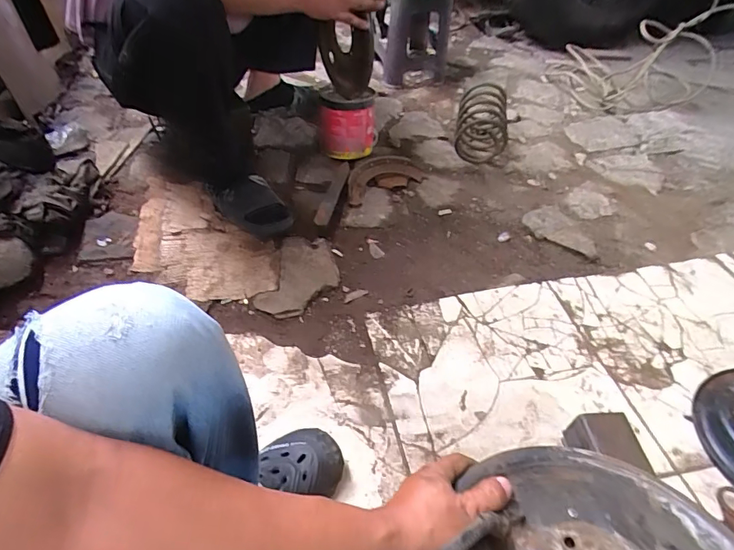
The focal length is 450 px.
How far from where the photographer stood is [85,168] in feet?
3.15

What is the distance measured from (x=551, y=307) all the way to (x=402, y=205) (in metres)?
0.41

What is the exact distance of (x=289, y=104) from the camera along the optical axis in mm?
1283

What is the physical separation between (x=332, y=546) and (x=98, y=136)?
4.066 ft

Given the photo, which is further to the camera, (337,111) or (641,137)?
(641,137)

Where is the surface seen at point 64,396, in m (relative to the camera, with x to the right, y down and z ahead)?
(-0.177, 0.071, 0.253)

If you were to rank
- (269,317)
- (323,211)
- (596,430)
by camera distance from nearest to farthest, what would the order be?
(596,430)
(269,317)
(323,211)

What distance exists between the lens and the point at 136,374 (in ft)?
0.87

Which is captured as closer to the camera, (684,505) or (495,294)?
(684,505)

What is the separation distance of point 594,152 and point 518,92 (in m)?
0.36

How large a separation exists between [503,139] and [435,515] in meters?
1.10

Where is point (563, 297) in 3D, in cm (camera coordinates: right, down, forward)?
(39.8, 4.6, 93.9)

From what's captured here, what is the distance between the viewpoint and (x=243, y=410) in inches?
15.79

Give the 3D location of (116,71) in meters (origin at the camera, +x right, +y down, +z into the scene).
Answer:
(-0.439, -0.357, 0.764)

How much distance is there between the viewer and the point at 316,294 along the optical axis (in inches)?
35.54

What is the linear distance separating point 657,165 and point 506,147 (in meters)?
0.41

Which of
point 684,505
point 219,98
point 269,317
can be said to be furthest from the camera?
point 269,317

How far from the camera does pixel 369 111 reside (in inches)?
43.88

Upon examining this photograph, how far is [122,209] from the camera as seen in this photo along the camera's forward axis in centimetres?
101.2

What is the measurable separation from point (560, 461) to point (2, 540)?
0.42m

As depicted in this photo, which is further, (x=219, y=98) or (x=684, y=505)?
(x=219, y=98)

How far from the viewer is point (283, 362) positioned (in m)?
0.80

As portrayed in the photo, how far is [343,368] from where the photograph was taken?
804mm
